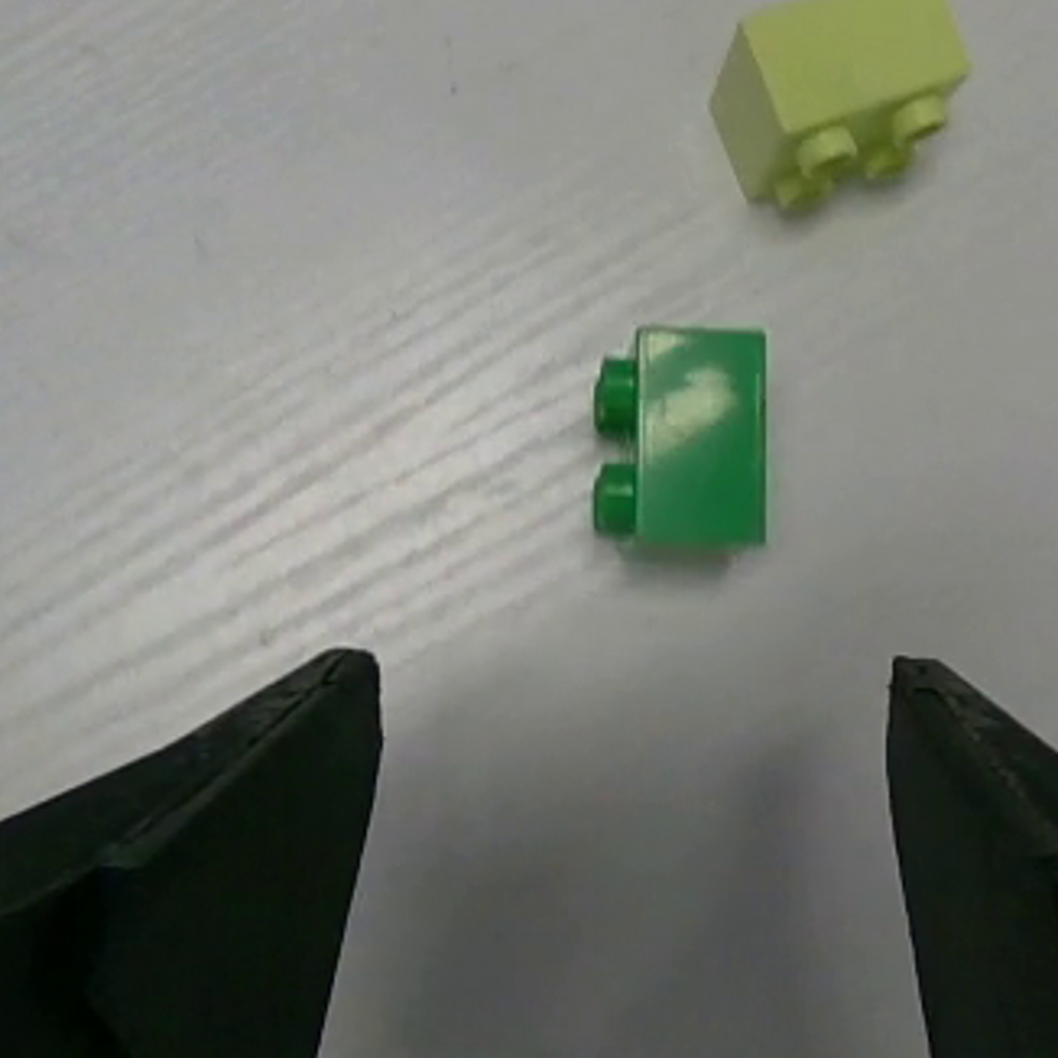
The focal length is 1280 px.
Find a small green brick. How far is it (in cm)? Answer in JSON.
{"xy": [838, 76], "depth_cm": 19.1}
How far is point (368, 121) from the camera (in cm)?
21.3
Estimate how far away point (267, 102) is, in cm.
21.1
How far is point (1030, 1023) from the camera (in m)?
0.088
